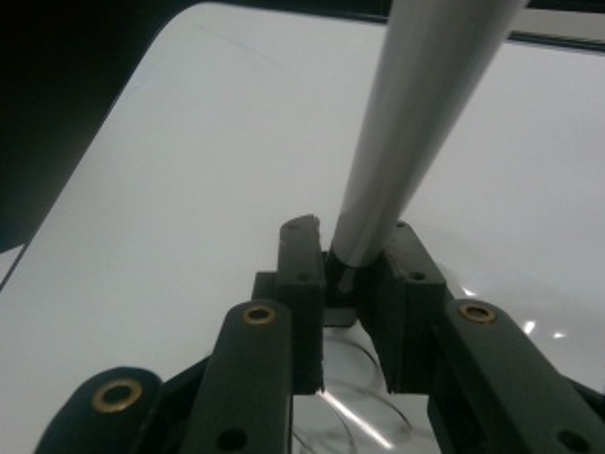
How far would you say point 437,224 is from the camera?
17.7 cm

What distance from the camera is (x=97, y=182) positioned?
0.747ft

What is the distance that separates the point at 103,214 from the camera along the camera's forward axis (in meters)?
0.220

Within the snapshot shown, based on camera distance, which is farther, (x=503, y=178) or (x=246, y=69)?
(x=246, y=69)

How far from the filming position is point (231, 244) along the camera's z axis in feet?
0.629

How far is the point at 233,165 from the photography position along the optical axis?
20.4 cm

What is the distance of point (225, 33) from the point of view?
0.222 metres

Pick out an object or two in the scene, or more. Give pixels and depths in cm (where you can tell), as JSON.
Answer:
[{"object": "whiteboard", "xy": [190, 190], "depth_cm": 20.7}, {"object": "marker", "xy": [416, 114]}]

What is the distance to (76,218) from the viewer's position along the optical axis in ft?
0.736

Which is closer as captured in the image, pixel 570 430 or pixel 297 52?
pixel 570 430

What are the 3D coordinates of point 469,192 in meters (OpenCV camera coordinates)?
(0.072, -0.015, 0.176)

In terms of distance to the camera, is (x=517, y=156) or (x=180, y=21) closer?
(x=517, y=156)

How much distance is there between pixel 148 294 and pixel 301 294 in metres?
0.139

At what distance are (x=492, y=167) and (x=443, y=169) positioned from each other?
20 millimetres

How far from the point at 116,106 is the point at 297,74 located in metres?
0.111

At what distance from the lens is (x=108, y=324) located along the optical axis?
19.6 centimetres

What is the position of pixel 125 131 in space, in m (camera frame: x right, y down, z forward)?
(-0.099, -0.054, 0.231)

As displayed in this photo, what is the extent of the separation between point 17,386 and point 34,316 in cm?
3.4
